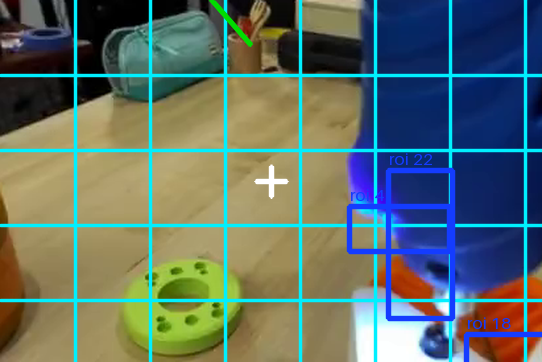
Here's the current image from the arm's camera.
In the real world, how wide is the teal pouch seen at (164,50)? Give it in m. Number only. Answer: 0.109
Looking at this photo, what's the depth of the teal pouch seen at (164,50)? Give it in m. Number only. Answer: 0.715
